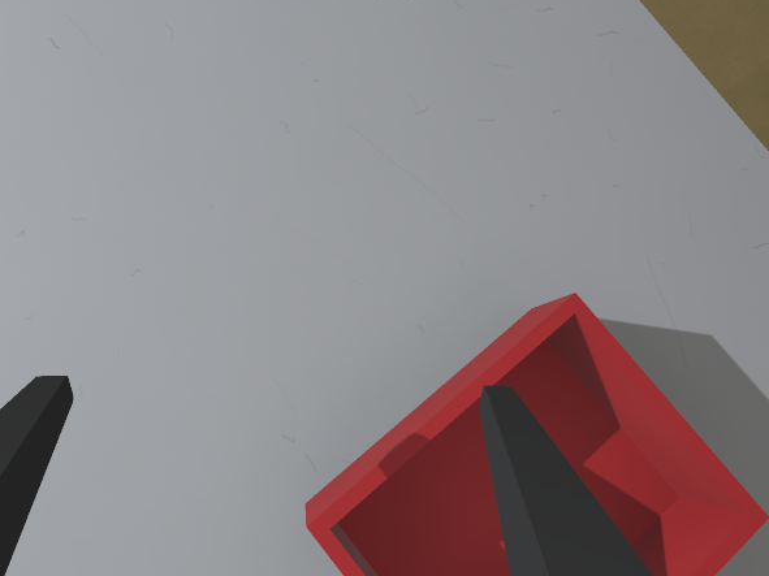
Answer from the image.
### Can you tell me the distance from the gripper's fingers to the tray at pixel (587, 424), in centimeters? Round it.
13

### Compute the distance along the gripper's forward axis from the finger tips to the spot at pixel (746, 131). In centimeters, please. Round it.
14

### What distance along the pointing axis separates the jaws from the spot at pixel (538, 9), in centimeters? Round it.
17

### how far left or right do the fingers have to go to be in line with the spot at pixel (743, 254)
In centimeters, please. Round it. Count right as positive.
16

### How far should the end effector advance along its axis to be level with the spot at pixel (743, 254), in centimeters? Round it.
10

